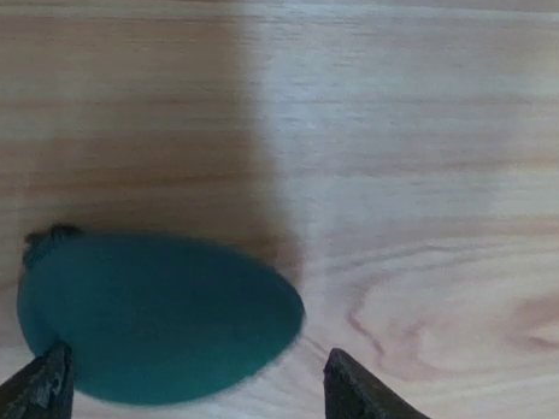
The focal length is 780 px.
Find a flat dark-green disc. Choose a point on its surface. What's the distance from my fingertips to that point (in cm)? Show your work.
Where the fingertips would meet: pixel (196, 364), depth ≈ 14.9 cm
Flat dark-green disc: pixel (159, 313), depth ≈ 14.1 cm
Ahead = object depth - fingertip depth = 14.1 - 14.9 = -0.8 cm
Right of the fingertips ≈ -0.7 cm
Down from the fingertips ≈ -1.0 cm
Straight-line distance = √(ahead² + right² + down²) = √((-0.8)² + (-0.7)² + (-1.0)²) = 1.5 cm
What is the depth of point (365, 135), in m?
0.14
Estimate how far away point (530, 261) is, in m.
0.16
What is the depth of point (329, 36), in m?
0.12
